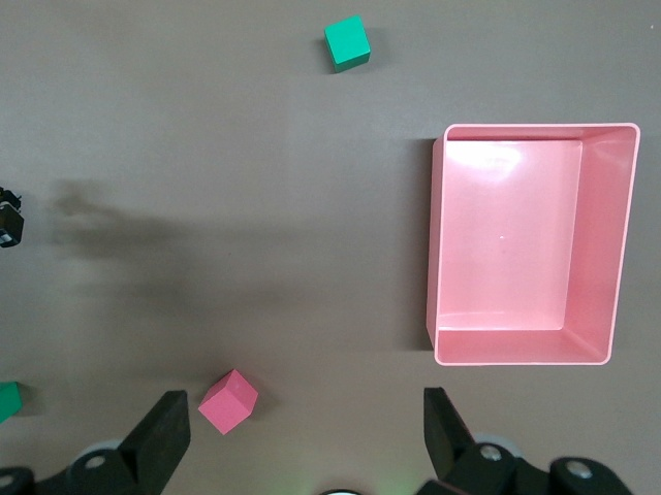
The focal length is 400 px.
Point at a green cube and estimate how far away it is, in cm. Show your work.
Position in the image: (347, 41)
Endpoints: (329, 49), (366, 37)
Apparent size = sqrt((366 - 329)^2 + (49 - 37)^2) = 39 px
True size: about 5.1 cm
Distance = focal length * true size / apparent size = 400 * 5.1 / 39 = 52.3 cm
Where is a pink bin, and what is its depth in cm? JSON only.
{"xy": [531, 200], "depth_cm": 60.7}
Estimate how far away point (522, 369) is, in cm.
66.1
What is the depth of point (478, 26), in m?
0.56
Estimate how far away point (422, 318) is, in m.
0.65
